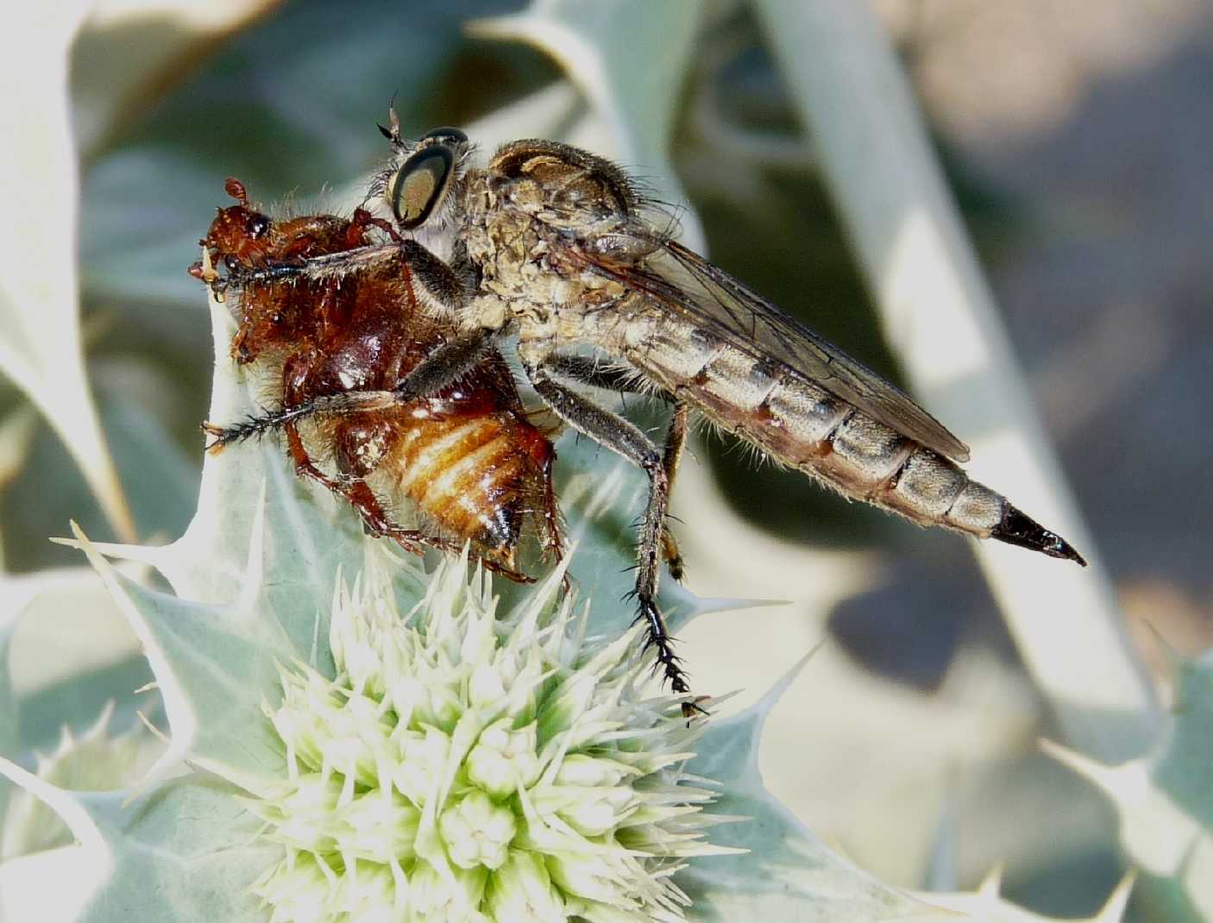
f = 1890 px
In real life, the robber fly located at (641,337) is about 2.5 cm long.
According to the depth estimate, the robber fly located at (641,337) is 6.0 cm from the camera.
